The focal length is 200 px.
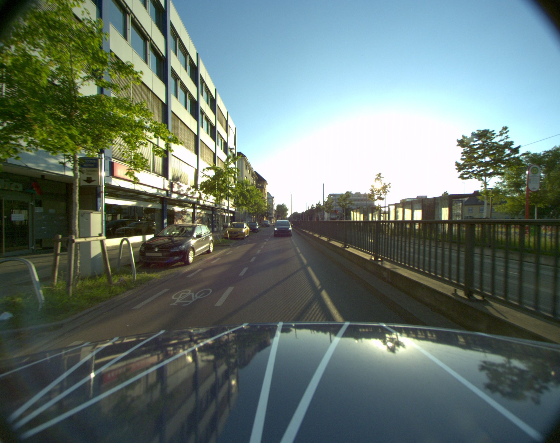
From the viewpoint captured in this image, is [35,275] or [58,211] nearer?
[35,275]

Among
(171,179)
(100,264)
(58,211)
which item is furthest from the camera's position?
(171,179)

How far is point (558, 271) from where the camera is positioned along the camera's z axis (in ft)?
17.4

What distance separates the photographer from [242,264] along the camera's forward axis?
7.65 metres

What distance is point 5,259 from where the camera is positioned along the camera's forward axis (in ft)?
23.5

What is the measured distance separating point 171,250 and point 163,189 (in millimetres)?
9005

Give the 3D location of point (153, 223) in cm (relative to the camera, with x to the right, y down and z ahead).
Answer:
(-925, -3, 1427)

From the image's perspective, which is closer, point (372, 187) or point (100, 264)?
point (100, 264)

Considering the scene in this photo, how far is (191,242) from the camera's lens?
7280mm

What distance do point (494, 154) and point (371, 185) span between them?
35.3 feet

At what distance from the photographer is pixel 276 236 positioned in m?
19.8

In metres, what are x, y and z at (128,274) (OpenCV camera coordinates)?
(-4.59, 1.53, 5.91)

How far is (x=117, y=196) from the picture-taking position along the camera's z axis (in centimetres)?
1345

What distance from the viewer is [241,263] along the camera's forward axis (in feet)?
25.8

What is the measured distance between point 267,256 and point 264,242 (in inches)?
245

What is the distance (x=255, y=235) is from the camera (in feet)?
73.7

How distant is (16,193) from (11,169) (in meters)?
2.02

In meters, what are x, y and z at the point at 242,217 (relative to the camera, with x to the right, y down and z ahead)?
(-8.35, -1.31, 42.81)

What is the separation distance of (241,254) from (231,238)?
8.20m

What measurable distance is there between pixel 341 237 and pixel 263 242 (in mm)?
8437

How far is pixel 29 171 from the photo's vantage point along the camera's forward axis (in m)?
6.46

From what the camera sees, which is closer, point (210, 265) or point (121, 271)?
point (121, 271)

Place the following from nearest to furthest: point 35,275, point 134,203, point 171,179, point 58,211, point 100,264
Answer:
point 100,264
point 35,275
point 58,211
point 134,203
point 171,179
